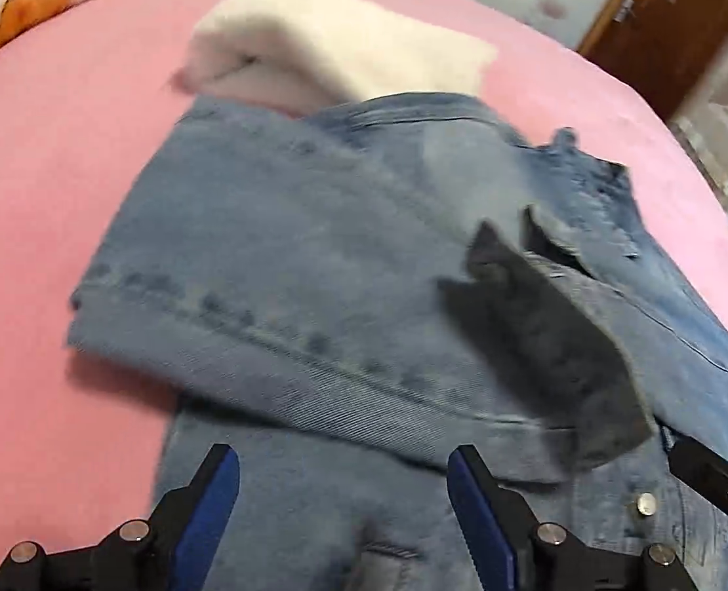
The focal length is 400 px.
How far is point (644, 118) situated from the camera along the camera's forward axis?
0.899 meters

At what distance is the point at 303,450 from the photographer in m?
0.147

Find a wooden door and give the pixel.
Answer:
[675,4]

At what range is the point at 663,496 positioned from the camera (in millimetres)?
188

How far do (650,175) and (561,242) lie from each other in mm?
469

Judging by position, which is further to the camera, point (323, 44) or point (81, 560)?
point (323, 44)

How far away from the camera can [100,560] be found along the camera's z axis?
2.02 inches

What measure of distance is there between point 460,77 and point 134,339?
0.339 meters

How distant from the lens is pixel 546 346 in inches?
7.58

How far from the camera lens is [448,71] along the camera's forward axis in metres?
0.326

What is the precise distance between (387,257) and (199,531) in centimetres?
16.4

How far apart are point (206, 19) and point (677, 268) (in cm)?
54.1

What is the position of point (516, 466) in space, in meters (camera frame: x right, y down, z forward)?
(0.076, 0.080, 0.173)

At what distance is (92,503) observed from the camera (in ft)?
0.373

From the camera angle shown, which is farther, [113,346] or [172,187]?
[172,187]

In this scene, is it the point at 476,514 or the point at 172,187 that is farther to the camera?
the point at 172,187

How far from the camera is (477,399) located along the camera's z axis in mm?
187

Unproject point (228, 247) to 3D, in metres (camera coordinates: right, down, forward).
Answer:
(-0.061, -0.023, 0.175)
